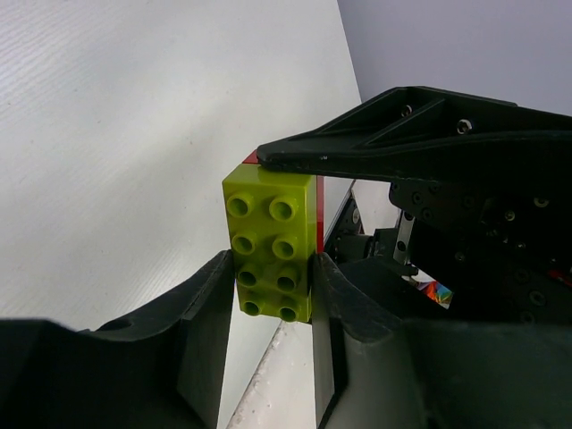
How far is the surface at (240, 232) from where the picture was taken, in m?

It's 0.13 m away.

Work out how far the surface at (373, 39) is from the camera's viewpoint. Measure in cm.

The surface at (373, 39) sits about 61 cm away.

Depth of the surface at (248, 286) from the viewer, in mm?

Around 144 mm.

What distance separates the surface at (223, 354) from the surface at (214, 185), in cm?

Around 26 cm, point to point.

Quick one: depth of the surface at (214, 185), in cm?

That's 37 cm.

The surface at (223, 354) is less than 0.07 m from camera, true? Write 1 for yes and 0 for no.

0

